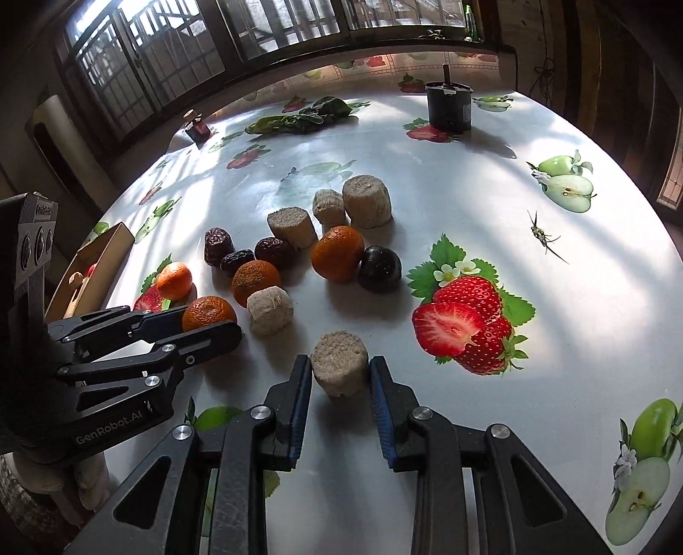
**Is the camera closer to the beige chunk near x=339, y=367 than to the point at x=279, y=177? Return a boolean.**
true

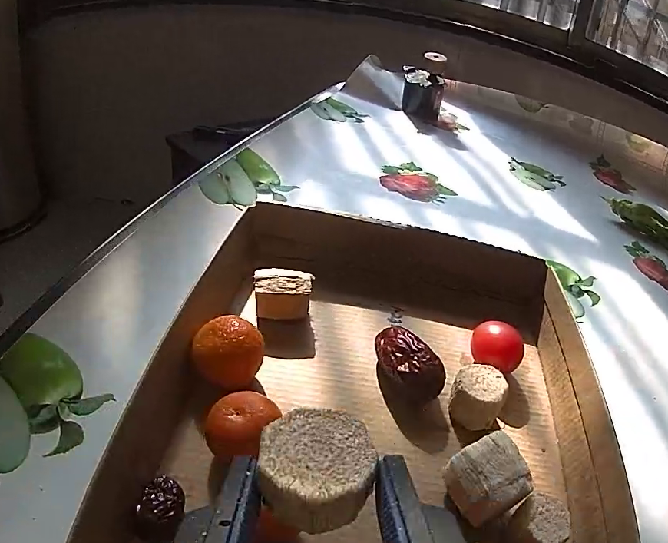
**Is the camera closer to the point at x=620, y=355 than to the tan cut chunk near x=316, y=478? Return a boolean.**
false

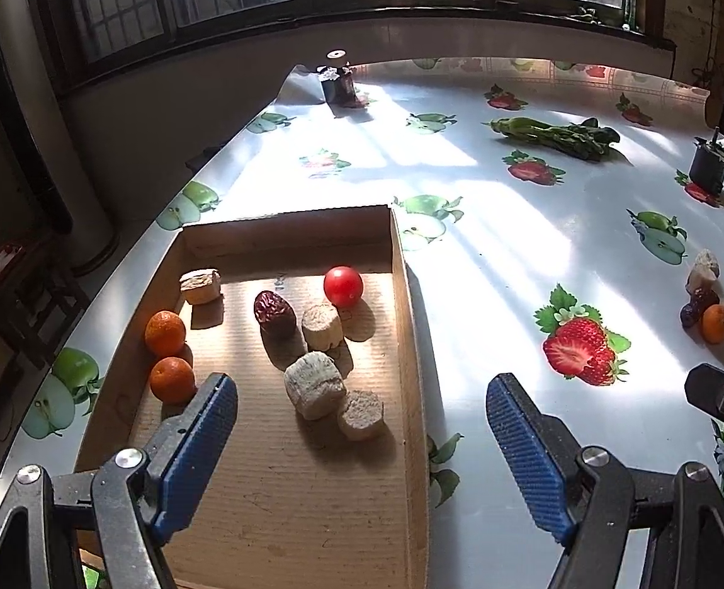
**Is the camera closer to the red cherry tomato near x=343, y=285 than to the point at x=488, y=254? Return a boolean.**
true

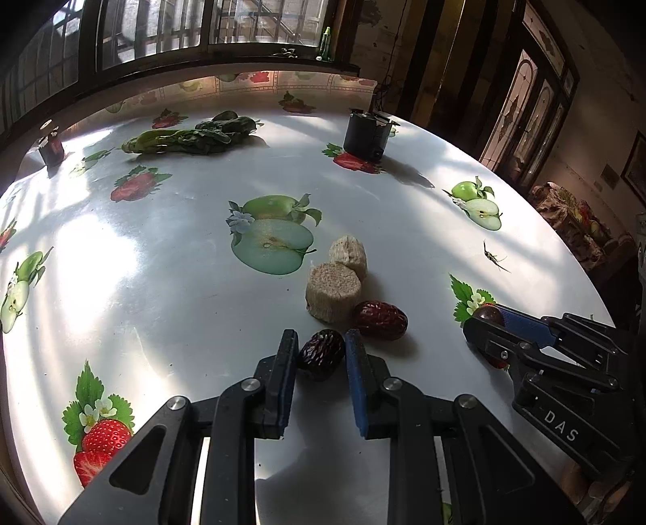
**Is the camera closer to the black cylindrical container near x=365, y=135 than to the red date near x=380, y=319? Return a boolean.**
false

